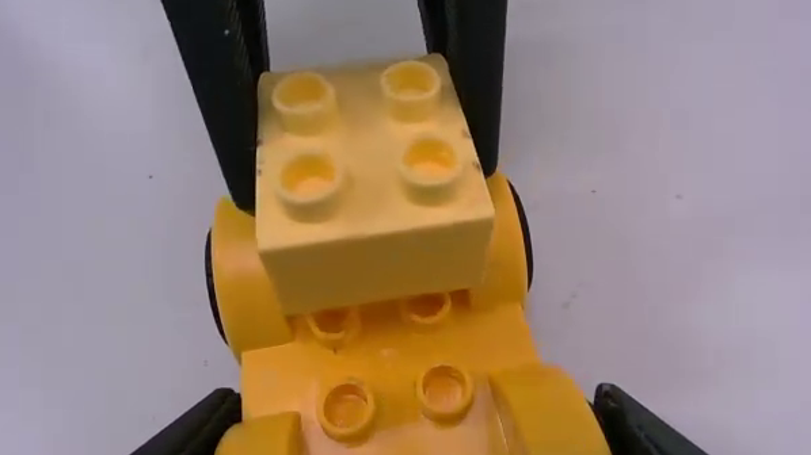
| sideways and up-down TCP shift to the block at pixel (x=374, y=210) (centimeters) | 1 left; 4 up |
